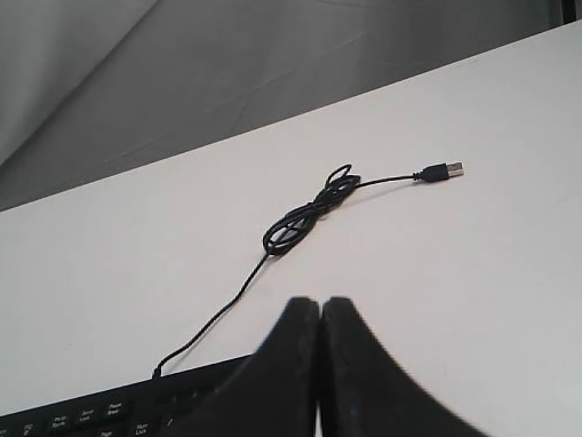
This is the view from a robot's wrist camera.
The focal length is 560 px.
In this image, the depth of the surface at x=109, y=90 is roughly 111.0 cm.
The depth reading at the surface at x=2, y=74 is 107.6 cm.
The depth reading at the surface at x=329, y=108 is 67.2 cm.
